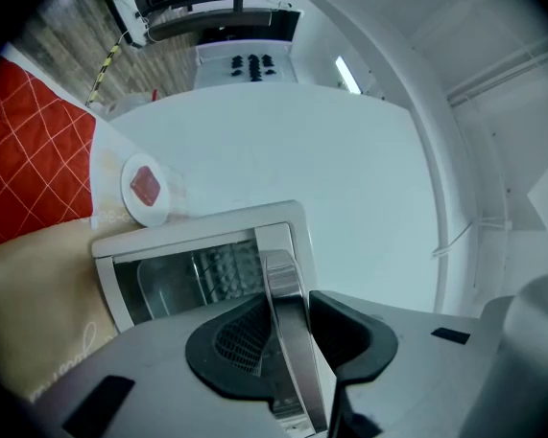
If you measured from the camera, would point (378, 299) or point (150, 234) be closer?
point (150, 234)
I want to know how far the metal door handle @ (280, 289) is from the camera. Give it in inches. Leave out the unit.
3.4
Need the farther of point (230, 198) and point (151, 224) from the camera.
point (230, 198)
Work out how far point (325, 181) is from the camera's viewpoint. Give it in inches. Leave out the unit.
20.2
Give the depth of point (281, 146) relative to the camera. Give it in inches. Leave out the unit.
19.7
